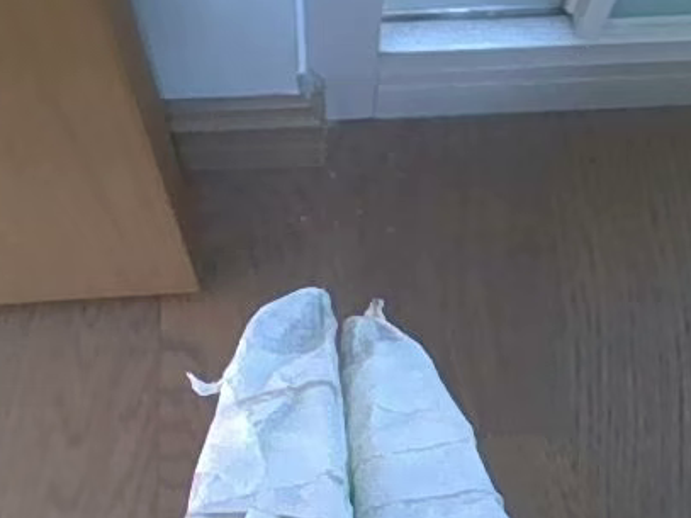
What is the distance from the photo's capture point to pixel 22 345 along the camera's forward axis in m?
0.74

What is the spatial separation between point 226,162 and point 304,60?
103 millimetres

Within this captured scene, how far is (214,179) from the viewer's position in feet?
2.59

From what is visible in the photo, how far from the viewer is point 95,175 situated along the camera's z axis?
0.55m

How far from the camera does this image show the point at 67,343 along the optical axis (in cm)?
74.0

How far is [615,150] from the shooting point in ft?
2.66

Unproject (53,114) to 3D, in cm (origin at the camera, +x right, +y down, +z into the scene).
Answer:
(-13.1, -6.3, 48.8)

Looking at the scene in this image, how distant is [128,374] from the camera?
736mm

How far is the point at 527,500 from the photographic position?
72.3 centimetres

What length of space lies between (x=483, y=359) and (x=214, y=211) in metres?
0.21

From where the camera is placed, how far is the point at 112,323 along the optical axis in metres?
0.75

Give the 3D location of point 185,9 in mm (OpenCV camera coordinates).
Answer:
(-92, -139, 635)

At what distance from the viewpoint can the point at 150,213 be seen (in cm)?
60.4

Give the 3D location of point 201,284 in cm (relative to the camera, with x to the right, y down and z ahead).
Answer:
(-10.2, 1.8, 75.9)

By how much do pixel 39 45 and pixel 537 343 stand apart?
0.43 metres

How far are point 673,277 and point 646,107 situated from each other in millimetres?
125
